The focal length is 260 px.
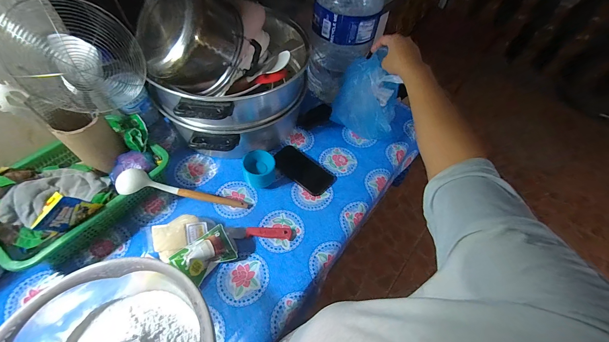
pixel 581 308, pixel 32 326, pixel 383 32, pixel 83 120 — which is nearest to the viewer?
pixel 581 308

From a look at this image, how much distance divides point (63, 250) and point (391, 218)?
4.448 ft

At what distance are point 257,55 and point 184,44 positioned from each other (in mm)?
141

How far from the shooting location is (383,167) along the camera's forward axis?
675mm

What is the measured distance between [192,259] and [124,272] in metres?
0.105

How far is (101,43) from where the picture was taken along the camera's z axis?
510mm

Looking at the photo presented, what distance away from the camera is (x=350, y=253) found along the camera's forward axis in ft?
4.611

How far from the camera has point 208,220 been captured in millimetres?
572

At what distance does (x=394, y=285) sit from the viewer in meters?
1.331

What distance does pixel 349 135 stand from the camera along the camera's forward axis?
74.5 centimetres

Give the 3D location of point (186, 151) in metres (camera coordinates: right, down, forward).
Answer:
(-0.311, -0.051, 0.686)

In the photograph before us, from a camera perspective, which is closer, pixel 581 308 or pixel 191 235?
pixel 581 308

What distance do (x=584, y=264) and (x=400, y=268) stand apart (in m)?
1.261

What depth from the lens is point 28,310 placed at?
368 millimetres

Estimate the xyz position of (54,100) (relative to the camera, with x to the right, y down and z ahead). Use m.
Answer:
(-0.438, -0.124, 0.459)

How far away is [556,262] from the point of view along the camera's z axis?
0.215m

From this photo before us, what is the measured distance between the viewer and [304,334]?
1.033ft

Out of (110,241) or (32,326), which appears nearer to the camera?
(32,326)

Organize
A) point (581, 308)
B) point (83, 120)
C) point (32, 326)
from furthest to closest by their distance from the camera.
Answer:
1. point (83, 120)
2. point (32, 326)
3. point (581, 308)

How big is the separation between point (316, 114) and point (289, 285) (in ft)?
1.582

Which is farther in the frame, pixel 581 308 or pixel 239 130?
pixel 239 130

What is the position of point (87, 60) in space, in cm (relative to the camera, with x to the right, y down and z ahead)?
(-34.9, -17.7, 42.0)

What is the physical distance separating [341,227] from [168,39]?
497 mm
